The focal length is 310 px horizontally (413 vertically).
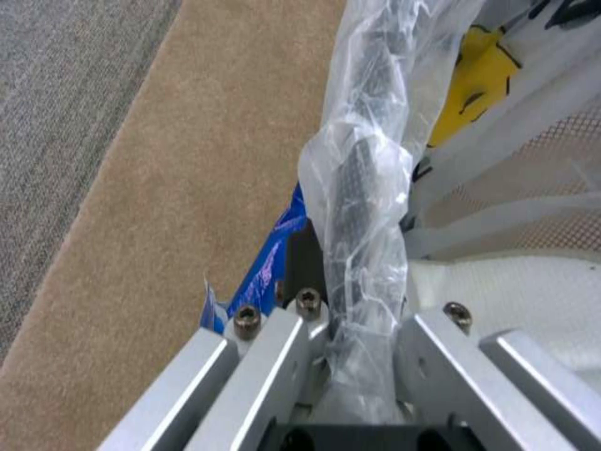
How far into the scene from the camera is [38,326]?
0.348 m

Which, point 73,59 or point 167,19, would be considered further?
point 167,19

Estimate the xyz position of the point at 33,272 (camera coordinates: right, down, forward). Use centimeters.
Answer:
(-32.8, 4.3, 37.0)

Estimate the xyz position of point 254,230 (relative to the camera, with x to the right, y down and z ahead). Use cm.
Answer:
(-6.6, 0.4, 44.2)

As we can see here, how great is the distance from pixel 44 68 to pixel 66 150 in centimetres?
12.2

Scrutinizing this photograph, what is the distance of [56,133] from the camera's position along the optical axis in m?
0.433

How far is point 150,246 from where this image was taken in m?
0.404

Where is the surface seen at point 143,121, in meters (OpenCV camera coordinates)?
(-0.239, -0.120, 0.461)

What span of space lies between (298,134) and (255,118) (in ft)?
0.239

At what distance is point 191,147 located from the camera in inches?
18.23

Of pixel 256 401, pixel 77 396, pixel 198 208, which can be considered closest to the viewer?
pixel 256 401

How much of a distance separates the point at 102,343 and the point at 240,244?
18.6cm

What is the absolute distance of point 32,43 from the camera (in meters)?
0.473

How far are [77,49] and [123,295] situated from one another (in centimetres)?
32.9

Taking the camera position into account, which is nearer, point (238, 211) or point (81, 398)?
point (81, 398)

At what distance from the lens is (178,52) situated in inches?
20.33

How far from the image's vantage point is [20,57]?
46.2 centimetres

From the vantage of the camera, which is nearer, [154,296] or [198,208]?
[154,296]

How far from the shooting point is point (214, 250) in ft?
1.379

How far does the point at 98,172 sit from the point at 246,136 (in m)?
0.214

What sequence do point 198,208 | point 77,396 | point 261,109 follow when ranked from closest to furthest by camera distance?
1. point 77,396
2. point 198,208
3. point 261,109

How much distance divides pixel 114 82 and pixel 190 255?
0.259 m

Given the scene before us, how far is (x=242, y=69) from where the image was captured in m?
0.530
